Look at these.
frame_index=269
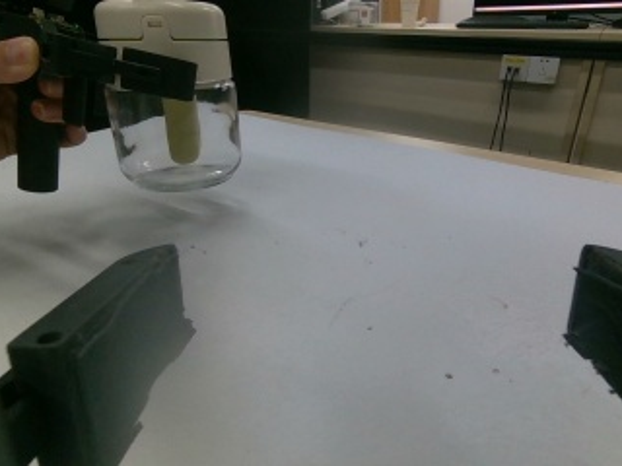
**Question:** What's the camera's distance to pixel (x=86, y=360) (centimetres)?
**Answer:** 6.3

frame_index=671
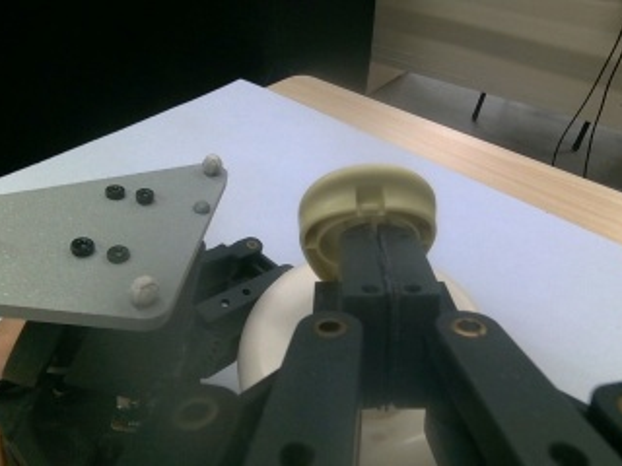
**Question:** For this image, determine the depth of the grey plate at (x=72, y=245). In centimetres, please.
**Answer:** 9.0

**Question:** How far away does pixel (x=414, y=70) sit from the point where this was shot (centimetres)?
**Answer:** 149.5

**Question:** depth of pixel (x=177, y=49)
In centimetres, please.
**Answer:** 82.3

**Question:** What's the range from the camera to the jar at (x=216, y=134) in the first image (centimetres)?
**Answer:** 29.2

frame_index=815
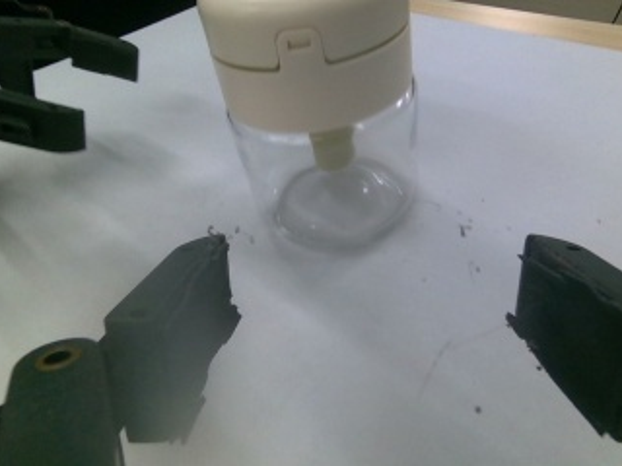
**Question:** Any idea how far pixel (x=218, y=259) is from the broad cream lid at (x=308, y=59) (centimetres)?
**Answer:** 8.3

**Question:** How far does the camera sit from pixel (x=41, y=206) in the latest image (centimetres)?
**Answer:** 28.0

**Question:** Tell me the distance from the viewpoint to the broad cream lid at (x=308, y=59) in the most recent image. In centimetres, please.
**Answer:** 14.0

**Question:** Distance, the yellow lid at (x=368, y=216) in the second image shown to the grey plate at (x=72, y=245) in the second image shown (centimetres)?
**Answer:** 6.4

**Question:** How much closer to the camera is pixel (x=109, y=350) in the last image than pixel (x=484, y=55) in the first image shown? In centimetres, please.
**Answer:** 126.7

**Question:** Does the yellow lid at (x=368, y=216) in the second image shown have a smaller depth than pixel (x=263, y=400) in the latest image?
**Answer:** yes

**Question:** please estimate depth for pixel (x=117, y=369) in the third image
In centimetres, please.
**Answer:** 6.8

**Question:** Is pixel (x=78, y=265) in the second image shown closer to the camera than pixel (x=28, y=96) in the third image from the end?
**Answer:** yes

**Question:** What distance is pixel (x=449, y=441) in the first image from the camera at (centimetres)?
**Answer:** 15.8

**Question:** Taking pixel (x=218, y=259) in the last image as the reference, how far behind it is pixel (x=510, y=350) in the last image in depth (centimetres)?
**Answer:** 6.7

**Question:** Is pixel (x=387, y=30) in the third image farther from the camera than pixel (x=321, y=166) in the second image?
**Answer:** no

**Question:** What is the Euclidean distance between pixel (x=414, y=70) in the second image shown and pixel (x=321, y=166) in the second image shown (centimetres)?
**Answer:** 127.7

